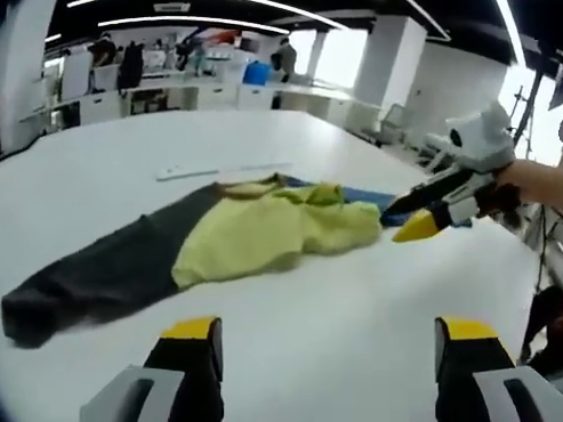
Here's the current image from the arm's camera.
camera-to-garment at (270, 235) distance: 1.0 feet.
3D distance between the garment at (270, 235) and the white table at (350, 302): 0.4 feet.
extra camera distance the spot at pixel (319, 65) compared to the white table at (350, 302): 16.2 feet.
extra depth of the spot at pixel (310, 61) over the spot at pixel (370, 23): 5.3 feet.
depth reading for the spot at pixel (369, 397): 0.5 feet.
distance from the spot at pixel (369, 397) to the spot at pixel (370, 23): 18.9 feet.
